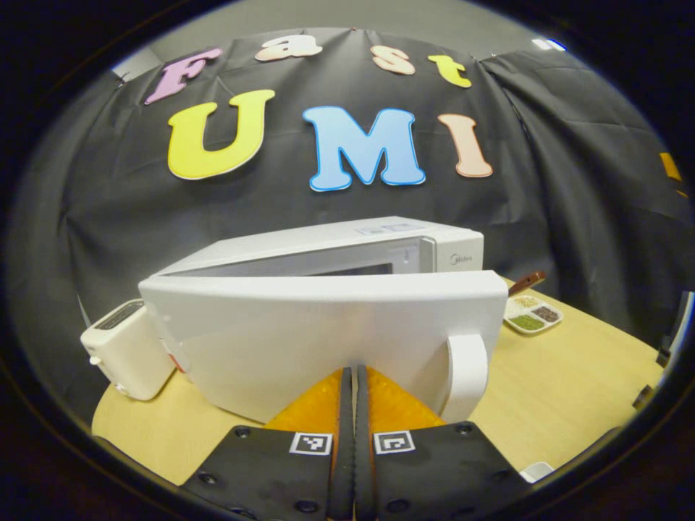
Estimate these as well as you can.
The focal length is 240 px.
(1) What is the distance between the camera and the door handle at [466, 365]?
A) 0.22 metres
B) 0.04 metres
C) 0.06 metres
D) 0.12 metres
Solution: D
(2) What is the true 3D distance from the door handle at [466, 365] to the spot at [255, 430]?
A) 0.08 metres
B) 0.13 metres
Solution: B
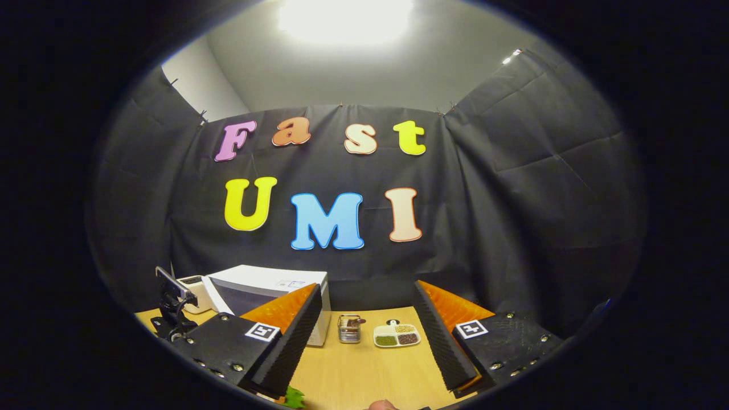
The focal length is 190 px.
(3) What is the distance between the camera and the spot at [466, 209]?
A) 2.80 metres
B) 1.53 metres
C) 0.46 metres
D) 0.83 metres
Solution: D
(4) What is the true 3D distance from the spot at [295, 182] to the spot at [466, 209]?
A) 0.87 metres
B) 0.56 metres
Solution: A
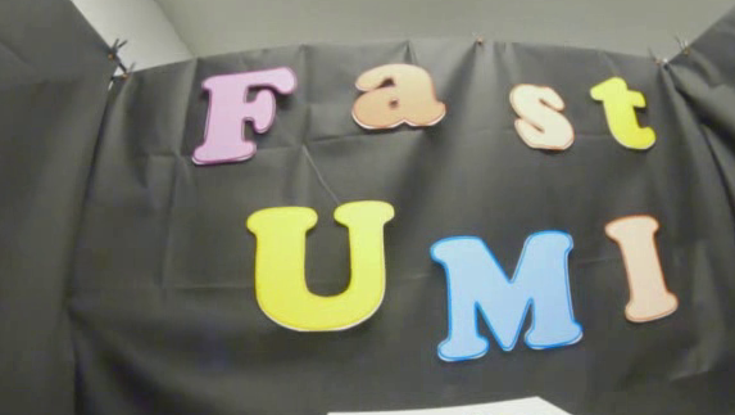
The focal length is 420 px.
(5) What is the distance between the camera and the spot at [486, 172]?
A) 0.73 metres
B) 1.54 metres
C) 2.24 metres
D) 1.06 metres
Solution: D
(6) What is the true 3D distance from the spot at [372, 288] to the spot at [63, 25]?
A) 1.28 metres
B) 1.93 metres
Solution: A
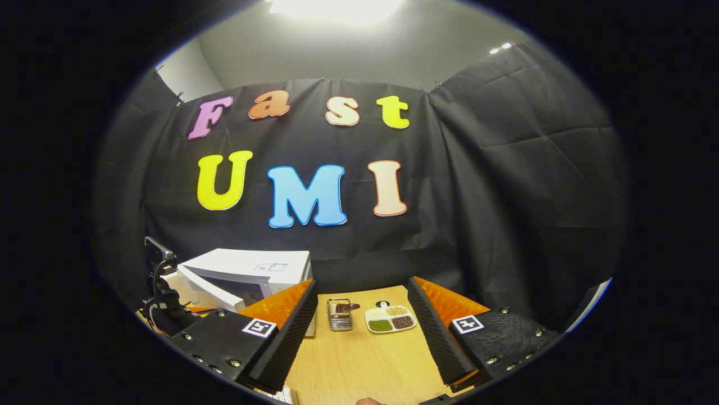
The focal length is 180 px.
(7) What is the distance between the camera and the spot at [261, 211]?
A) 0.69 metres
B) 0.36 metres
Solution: A
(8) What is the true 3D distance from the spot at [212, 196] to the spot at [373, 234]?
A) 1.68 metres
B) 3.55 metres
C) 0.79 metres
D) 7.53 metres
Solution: C
